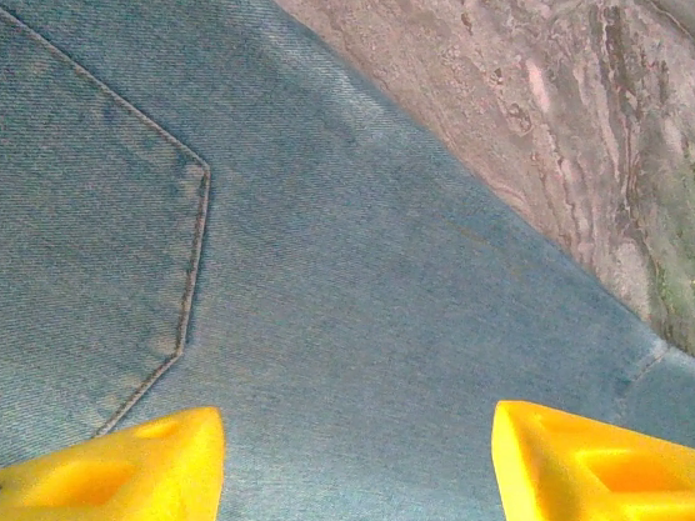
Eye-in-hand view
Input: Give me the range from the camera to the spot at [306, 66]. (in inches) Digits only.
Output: 7
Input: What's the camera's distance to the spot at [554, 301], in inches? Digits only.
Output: 12
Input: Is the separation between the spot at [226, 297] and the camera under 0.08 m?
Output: nope
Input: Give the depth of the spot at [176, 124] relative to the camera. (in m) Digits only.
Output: 0.17
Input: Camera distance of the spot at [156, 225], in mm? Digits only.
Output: 172
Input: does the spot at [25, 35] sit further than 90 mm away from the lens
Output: yep
